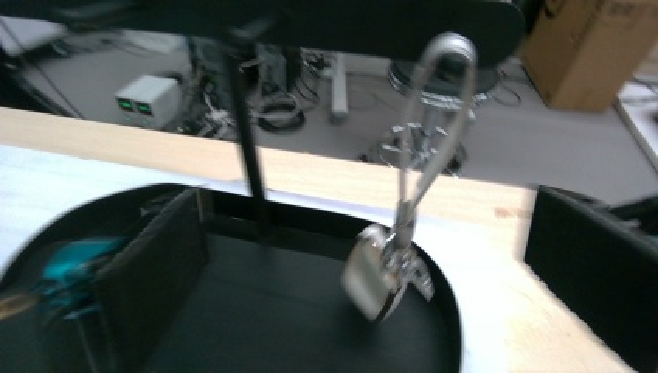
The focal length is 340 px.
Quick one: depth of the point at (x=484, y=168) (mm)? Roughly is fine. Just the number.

1459

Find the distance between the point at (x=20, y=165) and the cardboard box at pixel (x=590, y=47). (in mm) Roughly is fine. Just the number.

2133

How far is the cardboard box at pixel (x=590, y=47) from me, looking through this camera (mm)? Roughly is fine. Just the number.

1619

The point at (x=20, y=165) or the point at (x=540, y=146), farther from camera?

point at (x=540, y=146)

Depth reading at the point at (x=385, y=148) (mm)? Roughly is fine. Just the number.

1458

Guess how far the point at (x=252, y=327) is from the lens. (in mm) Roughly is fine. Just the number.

225

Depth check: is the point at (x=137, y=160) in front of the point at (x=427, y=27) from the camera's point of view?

No

